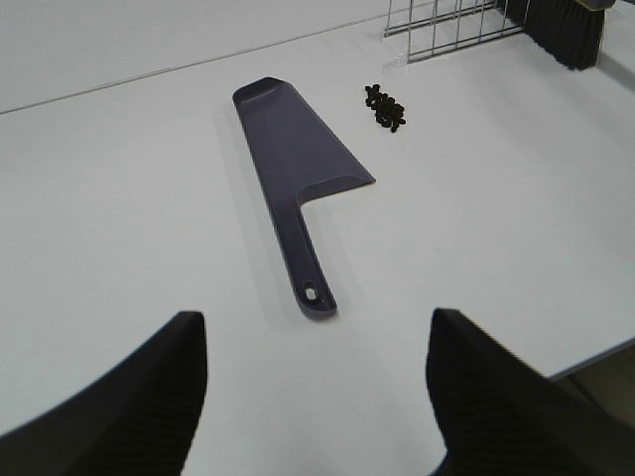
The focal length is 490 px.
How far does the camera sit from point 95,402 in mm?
78

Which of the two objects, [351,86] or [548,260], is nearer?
[548,260]

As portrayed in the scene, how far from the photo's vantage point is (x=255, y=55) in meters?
0.705

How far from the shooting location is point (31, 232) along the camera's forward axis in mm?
502

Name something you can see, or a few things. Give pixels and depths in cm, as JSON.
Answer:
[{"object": "dustpan", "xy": [294, 164], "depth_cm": 53.8}]

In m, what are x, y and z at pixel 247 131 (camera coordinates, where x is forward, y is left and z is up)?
(0.582, 0.081, 0.101)

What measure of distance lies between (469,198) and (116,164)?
1.289 ft

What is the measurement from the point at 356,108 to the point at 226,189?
19.7 centimetres

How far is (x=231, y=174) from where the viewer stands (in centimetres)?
54.2

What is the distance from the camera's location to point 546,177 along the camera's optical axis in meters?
0.508

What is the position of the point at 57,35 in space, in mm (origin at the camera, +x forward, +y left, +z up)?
(771, 403, 283)

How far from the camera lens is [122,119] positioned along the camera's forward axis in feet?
2.041

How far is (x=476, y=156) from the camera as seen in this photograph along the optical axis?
53.6 centimetres

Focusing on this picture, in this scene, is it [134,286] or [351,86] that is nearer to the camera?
[134,286]

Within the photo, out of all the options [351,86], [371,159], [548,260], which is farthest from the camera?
[351,86]

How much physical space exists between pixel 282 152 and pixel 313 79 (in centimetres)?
15.4

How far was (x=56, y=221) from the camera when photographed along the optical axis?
1.676ft

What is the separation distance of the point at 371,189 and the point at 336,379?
20.7 centimetres
